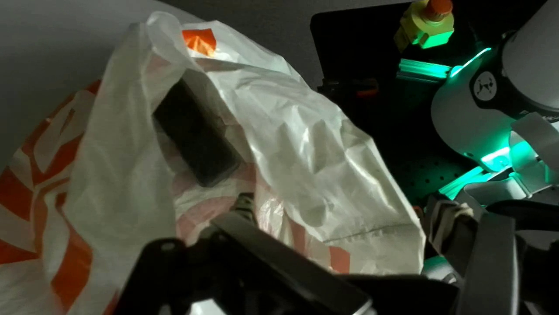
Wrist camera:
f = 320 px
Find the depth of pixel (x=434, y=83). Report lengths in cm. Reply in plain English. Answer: The camera is separated from pixel (x=434, y=83) by 56.1 cm.
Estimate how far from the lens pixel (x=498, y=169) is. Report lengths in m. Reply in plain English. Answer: Relative to the camera, pixel (x=498, y=169) sits at a depth of 0.488 m.
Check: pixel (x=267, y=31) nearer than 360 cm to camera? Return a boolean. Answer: True
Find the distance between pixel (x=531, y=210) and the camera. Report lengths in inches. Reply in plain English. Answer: Along the camera's viewing axis, pixel (x=531, y=210) is 13.0 in out.
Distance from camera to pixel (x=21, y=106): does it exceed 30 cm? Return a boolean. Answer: True
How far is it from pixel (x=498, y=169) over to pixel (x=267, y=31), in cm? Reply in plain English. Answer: Taking depth into account, pixel (x=498, y=169) and pixel (x=267, y=31) are 124.2 cm apart.
